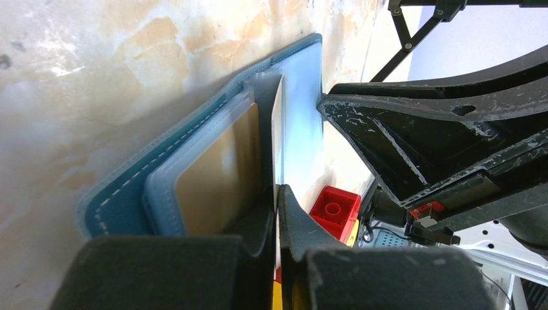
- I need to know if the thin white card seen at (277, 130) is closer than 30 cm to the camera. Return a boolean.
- True
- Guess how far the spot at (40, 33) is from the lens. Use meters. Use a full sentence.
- The distance from the camera to the spot at (40, 33) is 0.057 m.
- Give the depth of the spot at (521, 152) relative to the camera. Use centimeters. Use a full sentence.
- The range from the camera to the spot at (521, 152) is 11.7 cm.
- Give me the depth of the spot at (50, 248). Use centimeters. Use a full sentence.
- The spot at (50, 248) has a depth from the camera of 6.8 cm.
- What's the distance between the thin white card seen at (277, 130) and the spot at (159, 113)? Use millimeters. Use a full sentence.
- A straight line from the thin white card seen at (277, 130) to the spot at (159, 113) would be 61 mm long.
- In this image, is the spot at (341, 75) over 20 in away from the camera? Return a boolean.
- False
